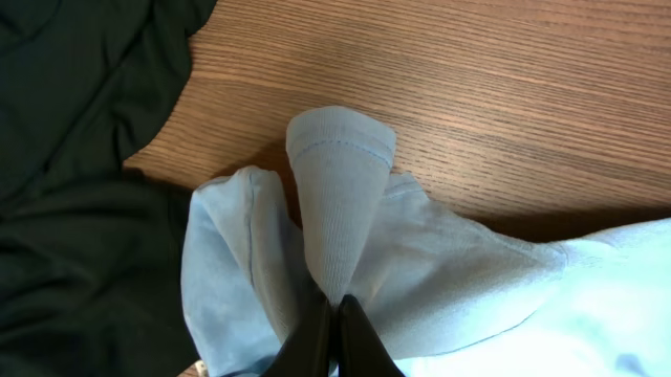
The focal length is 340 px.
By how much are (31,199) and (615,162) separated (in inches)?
16.80

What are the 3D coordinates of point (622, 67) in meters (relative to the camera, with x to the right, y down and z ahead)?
(0.200, -0.085, 0.236)

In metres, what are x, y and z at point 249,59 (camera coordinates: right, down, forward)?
(-0.065, -0.096, 0.249)

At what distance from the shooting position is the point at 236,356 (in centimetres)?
24.6

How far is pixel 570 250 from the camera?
0.732 feet

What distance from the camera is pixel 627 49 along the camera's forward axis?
9.23 inches

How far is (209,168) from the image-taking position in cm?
26.1

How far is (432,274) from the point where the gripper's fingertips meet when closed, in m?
0.142

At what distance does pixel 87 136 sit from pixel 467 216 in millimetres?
284

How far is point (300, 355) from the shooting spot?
0.061 m

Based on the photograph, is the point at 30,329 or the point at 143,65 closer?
the point at 143,65

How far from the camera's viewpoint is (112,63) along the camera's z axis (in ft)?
0.780

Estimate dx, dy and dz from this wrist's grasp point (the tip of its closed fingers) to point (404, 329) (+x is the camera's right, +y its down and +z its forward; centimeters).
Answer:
(4.3, 5.4, 11.7)

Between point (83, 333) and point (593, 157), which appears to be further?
point (83, 333)

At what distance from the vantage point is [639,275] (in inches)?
8.98

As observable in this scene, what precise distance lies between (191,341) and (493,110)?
0.953 feet

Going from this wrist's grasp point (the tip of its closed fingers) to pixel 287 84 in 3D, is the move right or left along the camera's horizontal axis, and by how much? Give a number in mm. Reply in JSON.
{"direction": "left", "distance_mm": 35}

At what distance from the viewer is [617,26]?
23.3cm

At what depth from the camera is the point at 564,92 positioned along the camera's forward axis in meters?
0.240

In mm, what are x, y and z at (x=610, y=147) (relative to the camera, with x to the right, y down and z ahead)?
(197, -30, 243)

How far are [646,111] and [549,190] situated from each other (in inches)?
3.32

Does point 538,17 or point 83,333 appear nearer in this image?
point 538,17

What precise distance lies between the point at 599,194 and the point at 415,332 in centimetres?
17.1

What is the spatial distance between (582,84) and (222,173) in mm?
269

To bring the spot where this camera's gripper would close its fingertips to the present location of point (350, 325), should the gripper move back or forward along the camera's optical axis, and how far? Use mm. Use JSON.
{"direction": "back", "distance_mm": 23}
